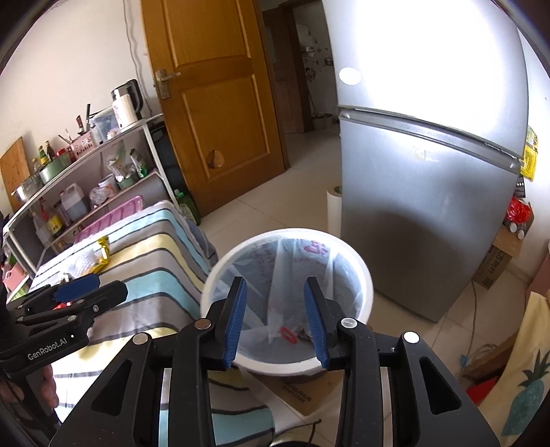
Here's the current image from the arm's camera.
Are the camera and the white trash bin at pixel column 364, row 272 separated by more than 40 cm? (yes/no)
Answer:
no
The silver fridge at pixel column 430, row 206 is how far from the camera? Roughly is fine.
Answer:
39 cm.
depth of the striped table at pixel column 155, row 275
Roughly is fine.
Answer:
Estimated at 28 cm.
Given 19 cm, is the yellow-gold wrapper at pixel column 103, row 252 nearer the camera than that? (yes/no)
Answer:
no
From where this photo was taken, how far away is the spot at pixel column 354, row 243? Roughly is fine.
Answer:
Around 68 cm.
Estimate the camera's range to the spot at pixel column 275, row 108. Roughly is fine.
Answer:
The spot at pixel column 275, row 108 sits about 134 cm away.
